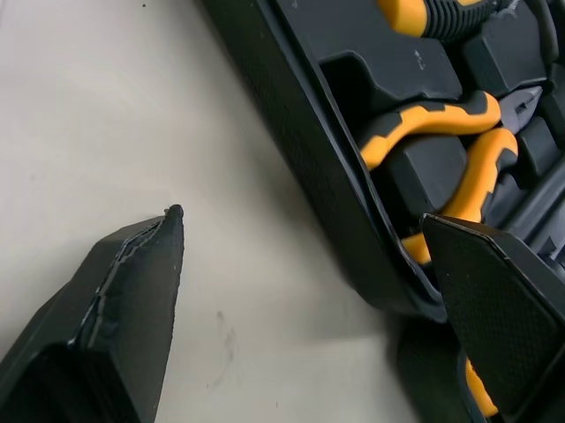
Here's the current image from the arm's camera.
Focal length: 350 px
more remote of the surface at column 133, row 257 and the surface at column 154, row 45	the surface at column 154, row 45
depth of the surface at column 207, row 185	10 centimeters
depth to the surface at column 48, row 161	8 centimeters
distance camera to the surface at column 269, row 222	11 centimeters
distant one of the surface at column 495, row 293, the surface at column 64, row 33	the surface at column 64, row 33
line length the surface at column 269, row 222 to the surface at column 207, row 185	2 centimeters
